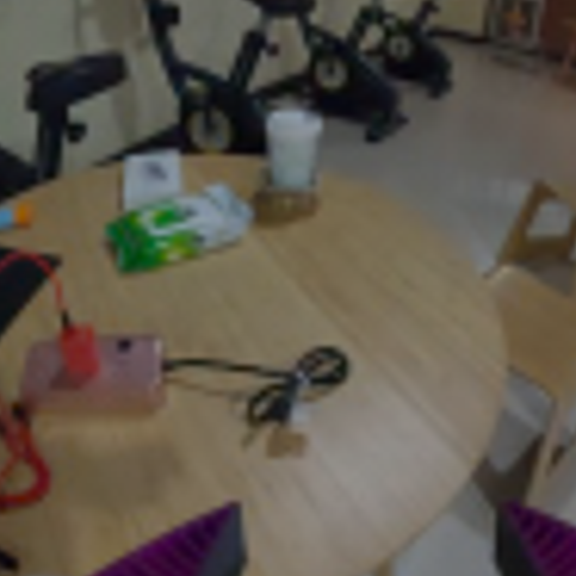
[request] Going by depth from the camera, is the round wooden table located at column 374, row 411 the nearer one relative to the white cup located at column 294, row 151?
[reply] yes
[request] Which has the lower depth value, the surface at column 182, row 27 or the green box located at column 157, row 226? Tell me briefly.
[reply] the green box located at column 157, row 226
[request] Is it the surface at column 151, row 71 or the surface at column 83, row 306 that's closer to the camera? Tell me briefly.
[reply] Should be the surface at column 83, row 306.
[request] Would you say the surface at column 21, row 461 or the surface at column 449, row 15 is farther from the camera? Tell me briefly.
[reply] The surface at column 449, row 15, by depth.
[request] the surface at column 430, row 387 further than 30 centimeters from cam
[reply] yes
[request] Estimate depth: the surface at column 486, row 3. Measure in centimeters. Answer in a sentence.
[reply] It's 636.7 centimeters away.
